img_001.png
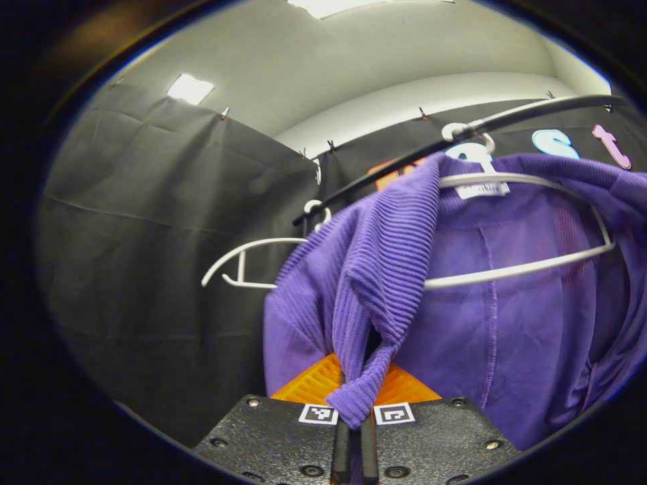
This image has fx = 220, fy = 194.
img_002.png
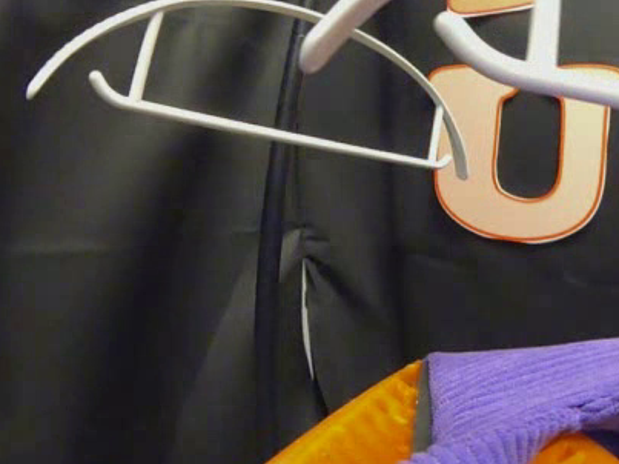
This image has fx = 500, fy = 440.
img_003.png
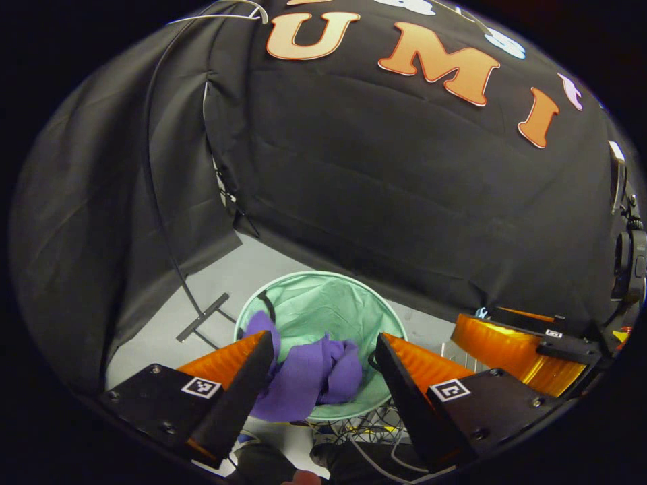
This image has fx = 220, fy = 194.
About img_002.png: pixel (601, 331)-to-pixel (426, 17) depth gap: 0.132 meters.
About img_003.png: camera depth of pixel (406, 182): 0.633 meters.
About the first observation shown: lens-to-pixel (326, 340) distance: 0.129 meters.
